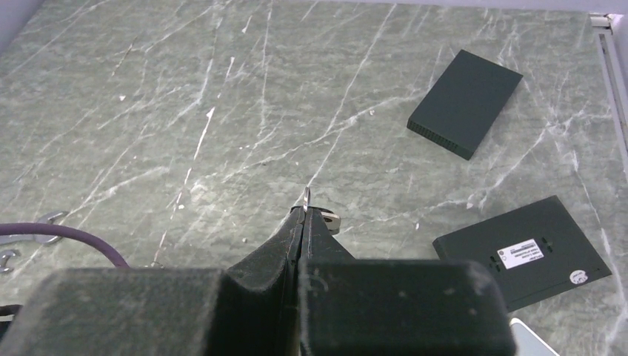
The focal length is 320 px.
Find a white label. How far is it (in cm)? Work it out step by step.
Position in the image: (520, 254)
Edge pixels: (501, 260), (539, 247)
Span in pixels = √((539 - 501)² + (260 - 247)²) = 40 px
Real span ≈ 4.6 cm
Depth = focal length · real span / span in pixels = 320 · 4.6 / 40 = 36.8 cm
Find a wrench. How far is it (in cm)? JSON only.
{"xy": [55, 215], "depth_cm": 47.4}
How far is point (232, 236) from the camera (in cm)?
43.5
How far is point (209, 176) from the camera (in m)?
0.48
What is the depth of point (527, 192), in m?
0.42
